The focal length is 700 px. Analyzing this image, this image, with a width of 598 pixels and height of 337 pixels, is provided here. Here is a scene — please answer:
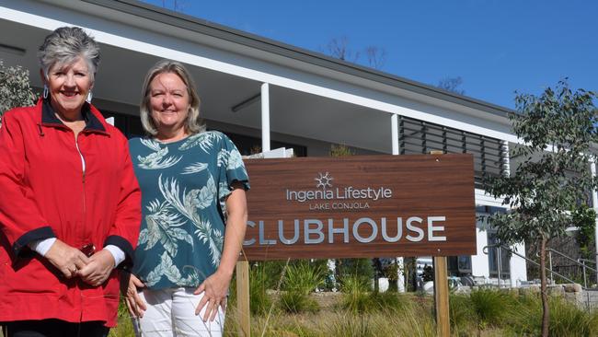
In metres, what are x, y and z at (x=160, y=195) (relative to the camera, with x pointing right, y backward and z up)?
(-0.53, -2.72, -0.10)

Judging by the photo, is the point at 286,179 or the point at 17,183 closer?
the point at 17,183

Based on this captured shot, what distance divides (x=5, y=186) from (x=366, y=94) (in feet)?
41.0

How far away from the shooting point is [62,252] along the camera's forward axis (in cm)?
217

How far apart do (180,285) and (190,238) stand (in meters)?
0.19

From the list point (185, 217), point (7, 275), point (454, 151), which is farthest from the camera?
point (454, 151)

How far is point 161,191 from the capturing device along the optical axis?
8.91 feet

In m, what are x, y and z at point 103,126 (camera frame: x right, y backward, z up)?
(-0.69, -2.48, 0.15)

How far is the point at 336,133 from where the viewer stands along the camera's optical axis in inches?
691

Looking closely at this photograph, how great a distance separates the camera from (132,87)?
532 inches

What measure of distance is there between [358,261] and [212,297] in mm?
9018

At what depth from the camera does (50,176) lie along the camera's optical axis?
223 cm

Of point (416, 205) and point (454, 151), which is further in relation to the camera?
point (454, 151)

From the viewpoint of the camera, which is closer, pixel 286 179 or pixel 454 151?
pixel 286 179

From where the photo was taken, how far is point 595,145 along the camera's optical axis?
20.1m

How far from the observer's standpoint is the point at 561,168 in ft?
25.0

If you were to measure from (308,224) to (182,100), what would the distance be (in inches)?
144

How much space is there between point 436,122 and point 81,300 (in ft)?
46.1

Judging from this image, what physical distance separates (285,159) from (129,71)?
22.8 feet

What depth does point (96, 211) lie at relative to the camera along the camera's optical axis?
91.1 inches

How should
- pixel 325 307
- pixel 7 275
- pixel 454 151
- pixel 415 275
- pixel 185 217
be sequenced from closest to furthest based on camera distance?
pixel 7 275
pixel 185 217
pixel 325 307
pixel 415 275
pixel 454 151

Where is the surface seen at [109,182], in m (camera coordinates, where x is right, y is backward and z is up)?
(-0.64, -2.39, -0.05)

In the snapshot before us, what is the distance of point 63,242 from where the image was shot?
222 centimetres
